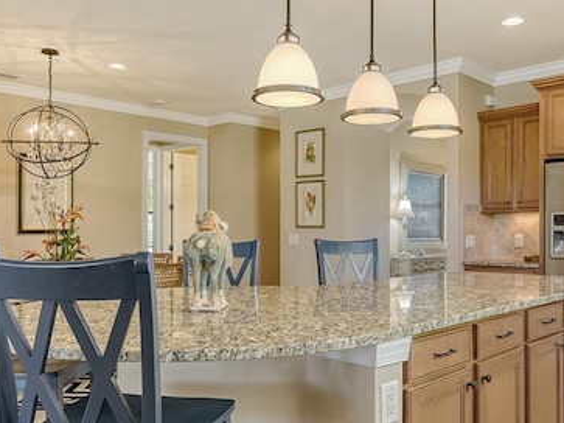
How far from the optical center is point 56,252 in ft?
12.8

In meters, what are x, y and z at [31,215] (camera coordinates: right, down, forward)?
(-2.65, 0.05, 5.81)

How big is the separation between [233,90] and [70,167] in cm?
193

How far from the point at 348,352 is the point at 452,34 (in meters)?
3.17

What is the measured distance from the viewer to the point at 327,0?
3451 mm

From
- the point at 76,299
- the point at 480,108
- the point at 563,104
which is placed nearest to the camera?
the point at 76,299

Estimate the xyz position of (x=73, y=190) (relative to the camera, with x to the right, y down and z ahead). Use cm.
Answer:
(-230, -23, 606)

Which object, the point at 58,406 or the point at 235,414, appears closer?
the point at 58,406

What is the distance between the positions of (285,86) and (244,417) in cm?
124

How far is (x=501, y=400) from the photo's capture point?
2008mm

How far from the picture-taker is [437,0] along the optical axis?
134 inches

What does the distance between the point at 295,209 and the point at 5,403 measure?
4.81 metres

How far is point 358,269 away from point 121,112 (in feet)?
14.3

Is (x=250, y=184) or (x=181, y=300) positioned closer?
(x=181, y=300)

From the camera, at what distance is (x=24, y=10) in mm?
3706

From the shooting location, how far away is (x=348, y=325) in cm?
156

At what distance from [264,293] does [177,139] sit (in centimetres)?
499

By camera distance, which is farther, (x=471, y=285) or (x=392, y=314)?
(x=471, y=285)

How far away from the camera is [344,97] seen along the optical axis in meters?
5.51

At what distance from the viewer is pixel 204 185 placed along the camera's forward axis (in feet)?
23.6

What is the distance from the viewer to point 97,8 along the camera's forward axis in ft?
12.0

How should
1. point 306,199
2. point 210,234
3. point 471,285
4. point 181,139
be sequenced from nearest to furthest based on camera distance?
point 210,234 → point 471,285 → point 306,199 → point 181,139

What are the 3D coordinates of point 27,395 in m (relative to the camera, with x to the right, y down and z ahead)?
(-0.53, 0.39, 1.13)
